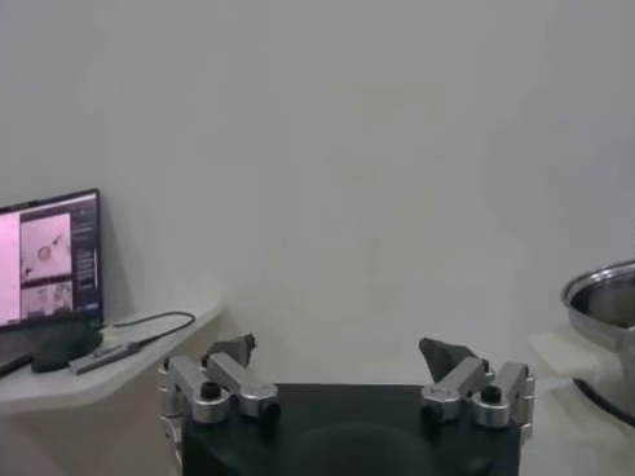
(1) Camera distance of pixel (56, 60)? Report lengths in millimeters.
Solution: 823
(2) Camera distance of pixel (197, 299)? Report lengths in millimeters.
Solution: 802
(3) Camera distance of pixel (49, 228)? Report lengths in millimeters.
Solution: 812
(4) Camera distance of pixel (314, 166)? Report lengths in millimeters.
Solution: 741
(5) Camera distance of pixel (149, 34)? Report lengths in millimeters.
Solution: 783
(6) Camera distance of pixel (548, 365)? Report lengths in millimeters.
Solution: 341
